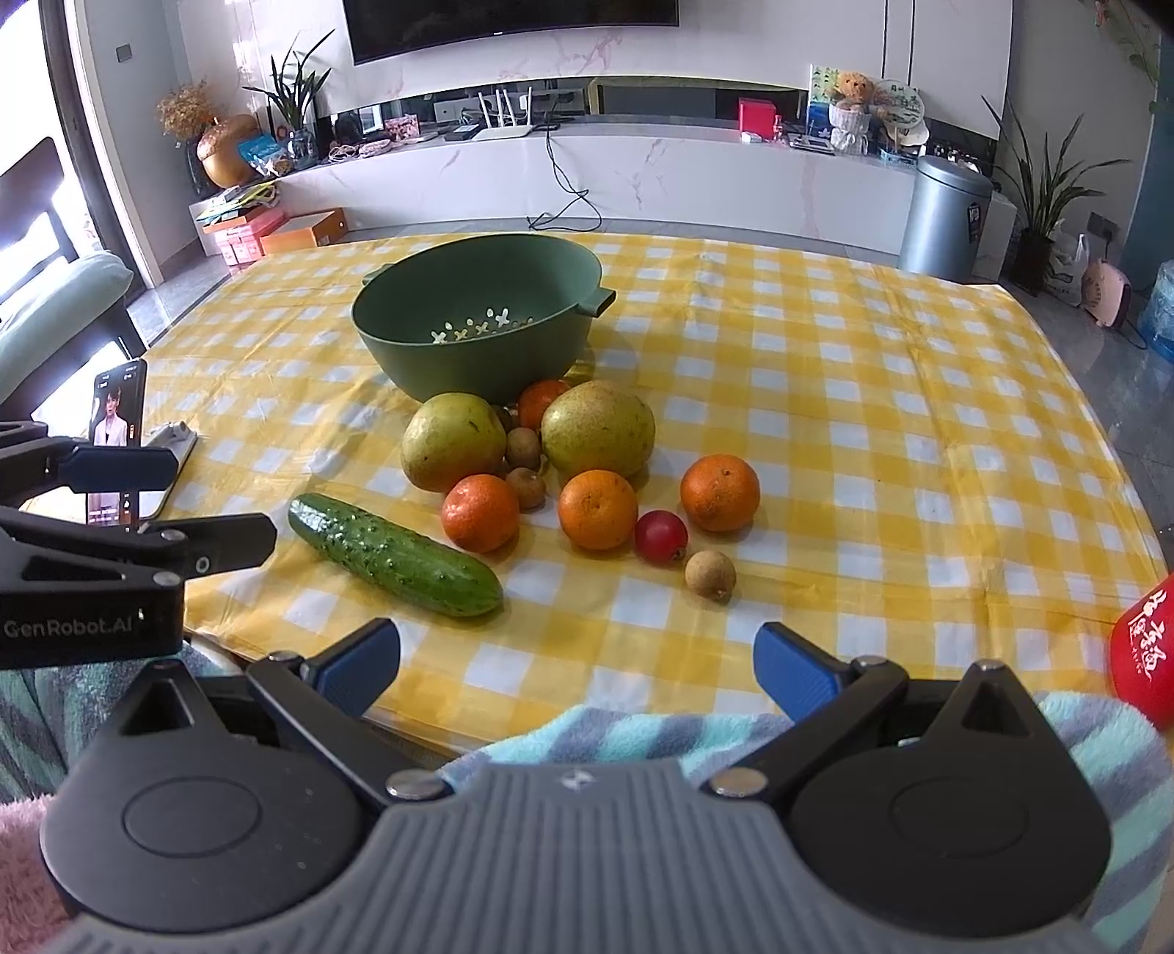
Input: Is the breadth of the cucumber smaller than 7.4 cm?
Output: yes
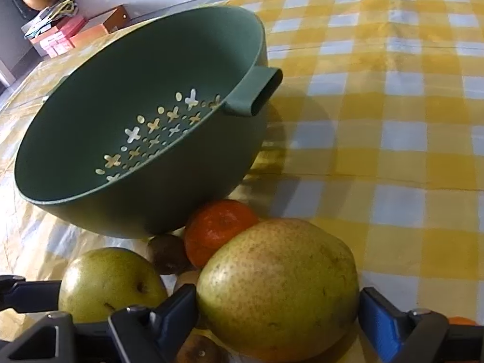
Input: Is the breadth of the reddish speckled pear smaller than 14 cm?
Output: yes
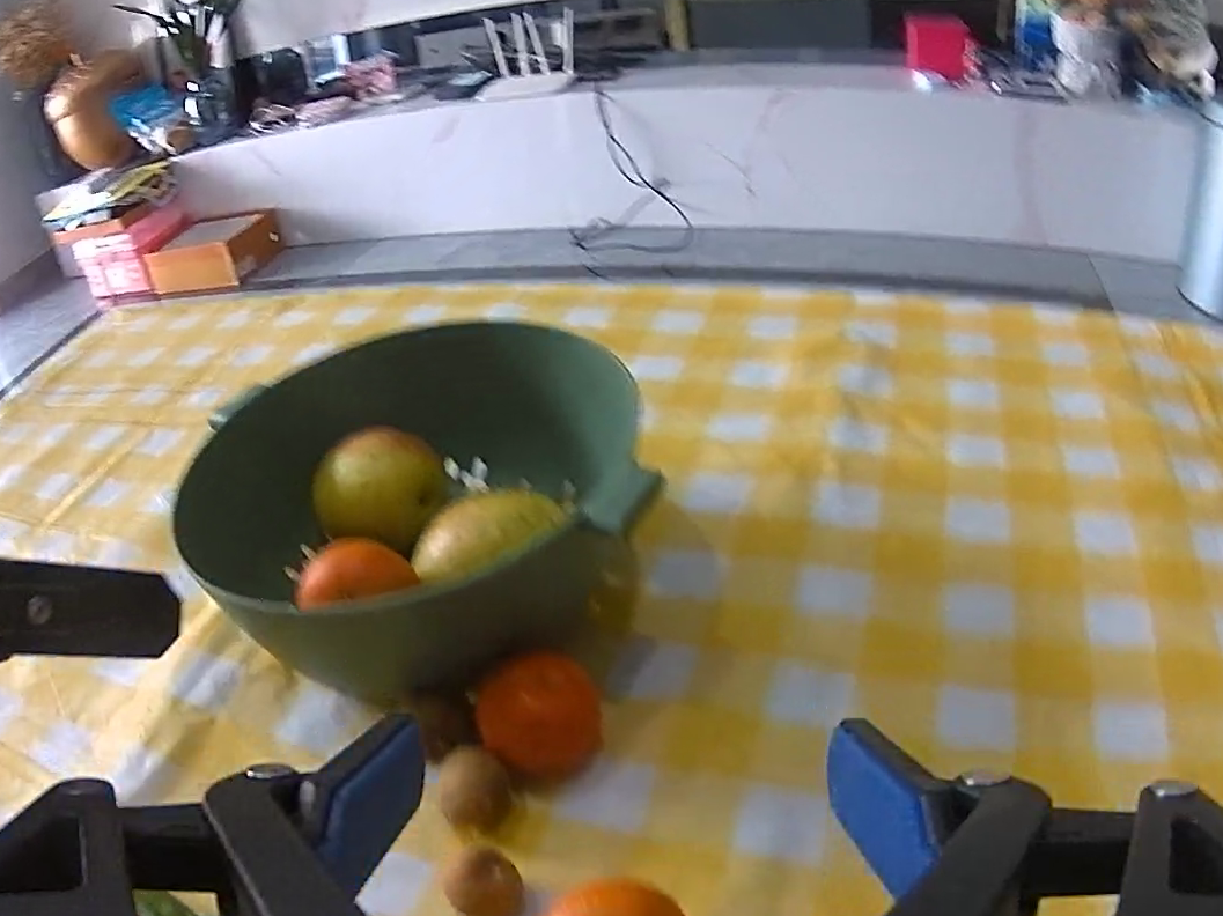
Input: Is the breadth of the orange near [536, 704] smaller than 6 cm?
Output: yes
